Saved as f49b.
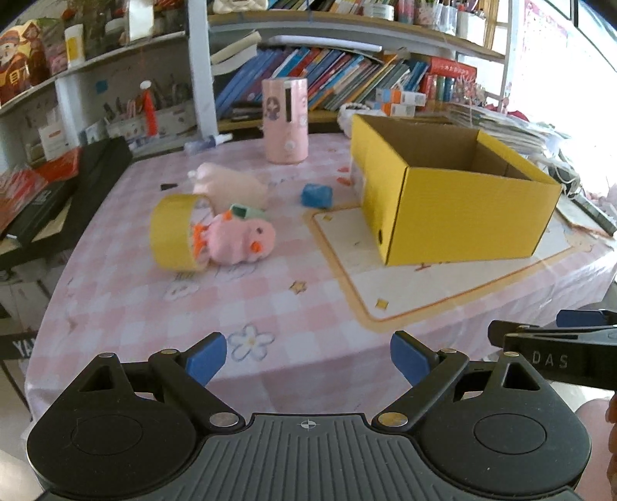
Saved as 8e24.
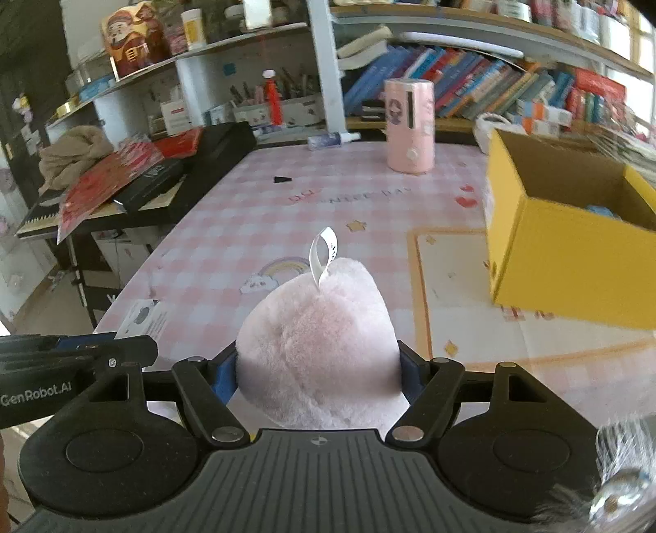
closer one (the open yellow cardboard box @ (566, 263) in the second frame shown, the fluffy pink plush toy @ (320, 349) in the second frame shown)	The fluffy pink plush toy.
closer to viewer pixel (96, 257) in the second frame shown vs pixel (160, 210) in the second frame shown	Pixel (160, 210) in the second frame shown.
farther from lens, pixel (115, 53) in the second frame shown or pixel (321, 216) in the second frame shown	Pixel (115, 53) in the second frame shown.
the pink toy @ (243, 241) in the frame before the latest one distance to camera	28.8 cm.
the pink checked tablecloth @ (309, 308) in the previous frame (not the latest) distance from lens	26.7 cm.
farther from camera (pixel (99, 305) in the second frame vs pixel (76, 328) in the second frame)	Pixel (76, 328) in the second frame.
